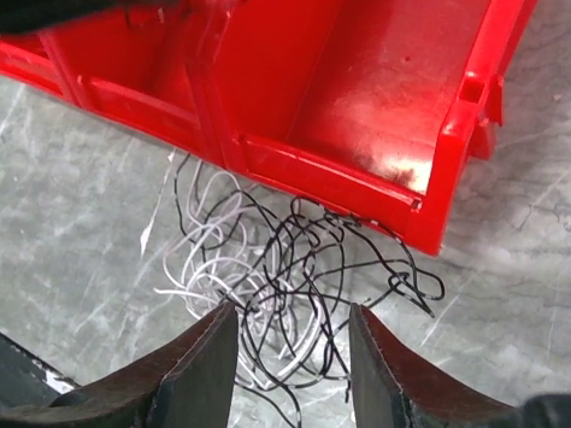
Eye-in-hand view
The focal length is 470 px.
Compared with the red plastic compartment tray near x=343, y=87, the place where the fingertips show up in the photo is lower.
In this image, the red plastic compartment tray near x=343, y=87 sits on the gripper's right.
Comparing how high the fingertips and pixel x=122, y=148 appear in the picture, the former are lower.
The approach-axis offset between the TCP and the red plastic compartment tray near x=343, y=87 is 6.1 in.
